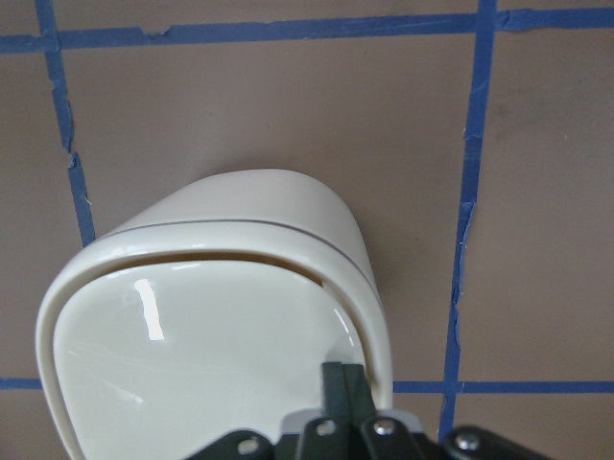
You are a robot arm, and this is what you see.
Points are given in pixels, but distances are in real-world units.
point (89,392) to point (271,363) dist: 7 cm
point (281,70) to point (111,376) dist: 18 cm
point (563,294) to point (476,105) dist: 14 cm
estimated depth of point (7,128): 27 cm
